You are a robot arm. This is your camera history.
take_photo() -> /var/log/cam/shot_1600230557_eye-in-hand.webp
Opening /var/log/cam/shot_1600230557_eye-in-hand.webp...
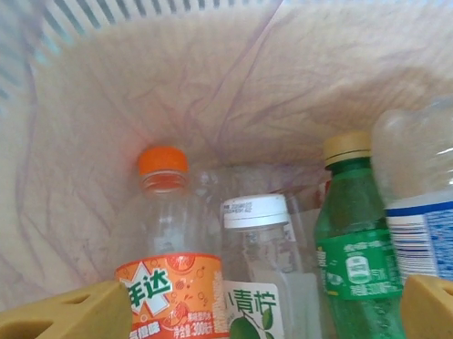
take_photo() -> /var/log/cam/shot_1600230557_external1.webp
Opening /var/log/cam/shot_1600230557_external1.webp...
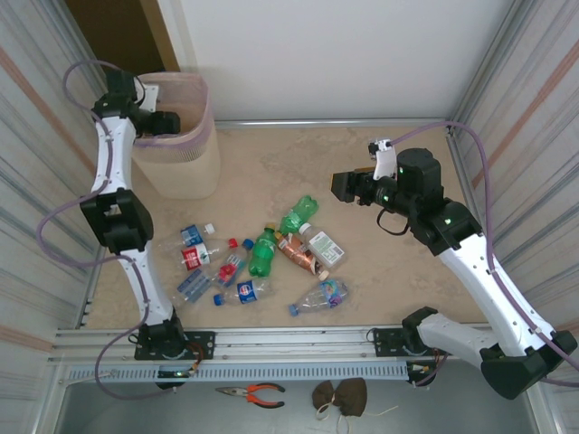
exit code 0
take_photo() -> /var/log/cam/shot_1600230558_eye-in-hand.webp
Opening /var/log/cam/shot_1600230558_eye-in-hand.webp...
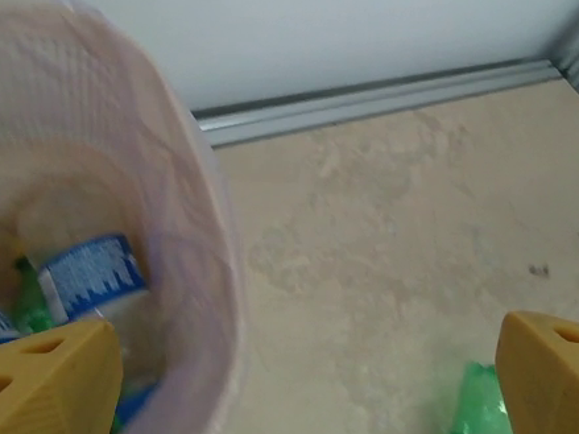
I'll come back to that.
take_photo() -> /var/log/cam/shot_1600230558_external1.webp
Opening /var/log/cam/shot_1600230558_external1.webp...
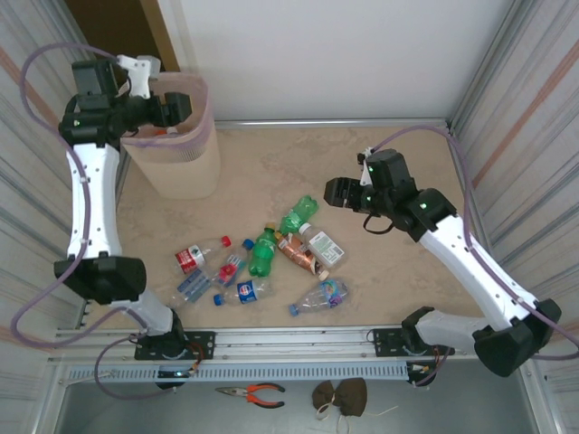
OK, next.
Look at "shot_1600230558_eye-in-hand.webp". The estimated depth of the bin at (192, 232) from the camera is 224 mm.
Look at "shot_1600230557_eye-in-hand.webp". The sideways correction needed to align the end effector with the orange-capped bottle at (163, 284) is 48 mm to the left.
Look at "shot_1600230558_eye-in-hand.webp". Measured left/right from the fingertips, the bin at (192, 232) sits 48 mm to the left.
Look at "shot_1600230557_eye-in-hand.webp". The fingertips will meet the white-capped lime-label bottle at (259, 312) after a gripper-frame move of 2 mm to the left, 93 mm down and 75 mm forward.
